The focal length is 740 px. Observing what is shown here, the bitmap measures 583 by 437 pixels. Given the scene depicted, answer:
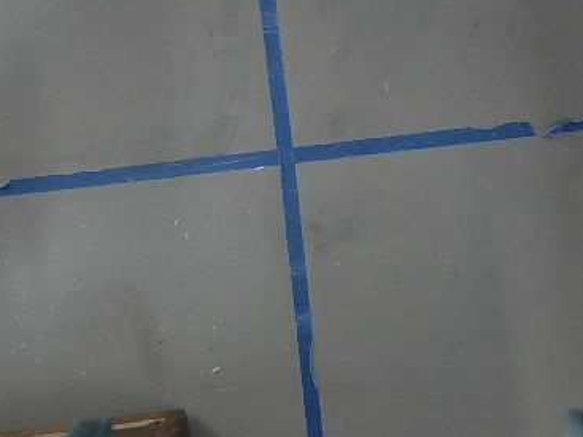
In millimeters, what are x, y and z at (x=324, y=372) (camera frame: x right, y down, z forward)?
(21, 98, 480)

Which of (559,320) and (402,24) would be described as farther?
(559,320)

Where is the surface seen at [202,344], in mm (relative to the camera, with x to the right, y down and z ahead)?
(-57, 80, 476)

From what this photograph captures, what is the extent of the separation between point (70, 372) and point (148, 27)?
224mm

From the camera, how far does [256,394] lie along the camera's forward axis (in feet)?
1.58

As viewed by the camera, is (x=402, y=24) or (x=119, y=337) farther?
(x=119, y=337)

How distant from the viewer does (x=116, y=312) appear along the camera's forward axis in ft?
1.55

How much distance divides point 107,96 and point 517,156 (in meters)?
0.26

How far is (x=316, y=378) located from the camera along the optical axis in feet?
1.58

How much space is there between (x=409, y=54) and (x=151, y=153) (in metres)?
0.17

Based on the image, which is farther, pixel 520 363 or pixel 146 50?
pixel 520 363

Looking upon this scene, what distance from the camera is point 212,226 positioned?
18.25 inches

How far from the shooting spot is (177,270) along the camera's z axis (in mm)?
468

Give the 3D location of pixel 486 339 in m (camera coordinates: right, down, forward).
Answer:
(0.124, 0.076, 0.477)

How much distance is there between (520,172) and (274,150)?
153mm

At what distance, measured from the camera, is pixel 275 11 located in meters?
0.44

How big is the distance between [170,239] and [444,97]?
19.1cm

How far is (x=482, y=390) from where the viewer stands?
19.00 inches

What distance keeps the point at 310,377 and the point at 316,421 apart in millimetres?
30

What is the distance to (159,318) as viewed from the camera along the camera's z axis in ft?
1.55

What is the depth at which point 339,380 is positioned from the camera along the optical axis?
0.48m
